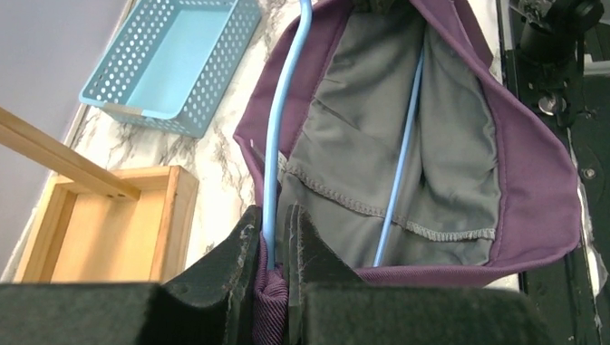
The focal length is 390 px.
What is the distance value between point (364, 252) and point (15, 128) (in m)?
0.405

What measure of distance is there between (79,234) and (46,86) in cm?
28.5

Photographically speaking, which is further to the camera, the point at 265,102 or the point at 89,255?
the point at 89,255

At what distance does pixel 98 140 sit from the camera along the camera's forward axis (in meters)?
0.687

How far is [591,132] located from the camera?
0.472m

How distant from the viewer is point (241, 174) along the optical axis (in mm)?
577

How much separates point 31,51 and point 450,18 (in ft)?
2.350

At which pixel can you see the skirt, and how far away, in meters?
[531, 170], 0.204 meters

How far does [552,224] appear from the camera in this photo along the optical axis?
7.51 inches

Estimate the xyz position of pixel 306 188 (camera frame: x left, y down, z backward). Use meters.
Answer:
(-0.001, 0.010, -0.240)

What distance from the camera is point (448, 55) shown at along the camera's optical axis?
23.7 cm

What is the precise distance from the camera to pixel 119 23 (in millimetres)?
836

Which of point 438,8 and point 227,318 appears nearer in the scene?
point 227,318

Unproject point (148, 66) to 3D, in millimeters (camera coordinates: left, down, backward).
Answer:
(297, -201, -730)

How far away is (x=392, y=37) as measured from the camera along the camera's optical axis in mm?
250

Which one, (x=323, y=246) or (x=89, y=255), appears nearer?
(x=323, y=246)

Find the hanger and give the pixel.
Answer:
(274, 127)

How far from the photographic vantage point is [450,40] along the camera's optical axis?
7.97 inches

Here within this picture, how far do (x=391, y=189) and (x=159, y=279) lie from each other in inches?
13.88
